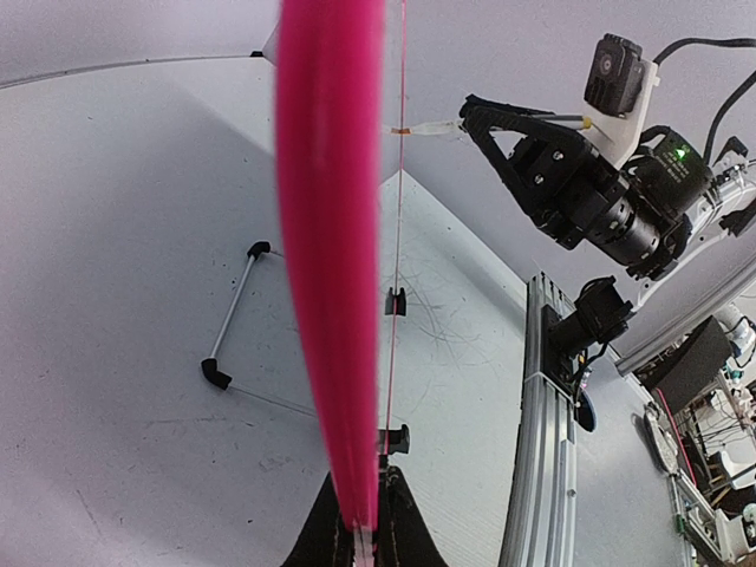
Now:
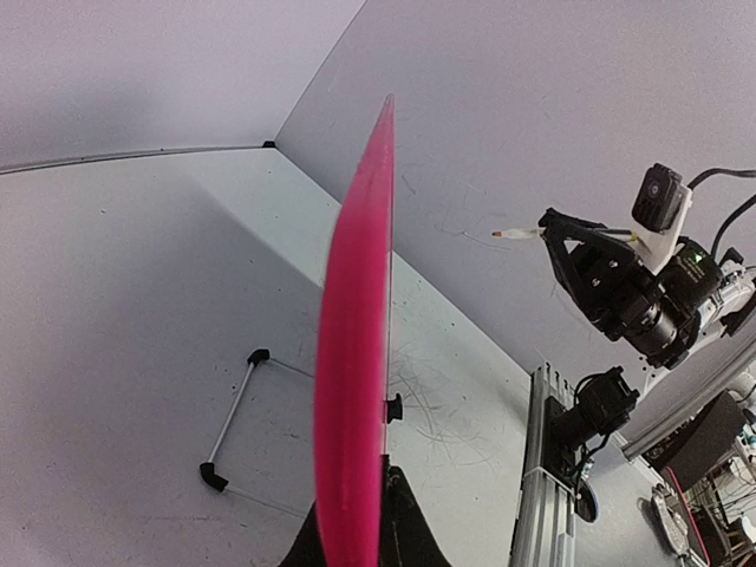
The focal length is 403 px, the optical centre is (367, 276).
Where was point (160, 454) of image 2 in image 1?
[159, 353]
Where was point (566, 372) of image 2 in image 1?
[561, 283]
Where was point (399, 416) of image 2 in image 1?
[403, 311]
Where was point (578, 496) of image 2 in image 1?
[577, 404]
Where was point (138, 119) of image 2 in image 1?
[122, 30]
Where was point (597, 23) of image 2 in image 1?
out of view
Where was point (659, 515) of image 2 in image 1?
[652, 432]
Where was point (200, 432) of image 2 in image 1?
[200, 329]
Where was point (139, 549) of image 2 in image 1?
[142, 457]
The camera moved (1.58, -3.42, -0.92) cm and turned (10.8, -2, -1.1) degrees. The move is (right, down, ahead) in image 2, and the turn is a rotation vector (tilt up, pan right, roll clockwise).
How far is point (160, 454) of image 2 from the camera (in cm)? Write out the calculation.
Match in image 1: (159, 353)
Lens distortion: too large to triangulate
Depth ≈ 25.4 cm
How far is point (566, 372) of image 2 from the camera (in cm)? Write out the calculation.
Match in image 1: (561, 283)
Lens distortion: too large to triangulate
Depth ≈ 73.6 cm
